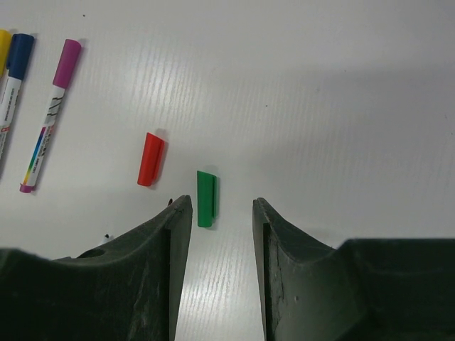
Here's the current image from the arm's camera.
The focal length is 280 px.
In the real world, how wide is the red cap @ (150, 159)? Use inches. 0.6 inches
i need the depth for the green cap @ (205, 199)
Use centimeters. 20.6 centimeters
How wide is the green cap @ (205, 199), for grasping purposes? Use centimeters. 1.5 centimeters
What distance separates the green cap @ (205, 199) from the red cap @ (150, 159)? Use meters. 0.055 meters
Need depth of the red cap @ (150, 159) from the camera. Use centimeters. 21.8 centimeters
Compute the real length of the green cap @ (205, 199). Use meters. 0.040 meters
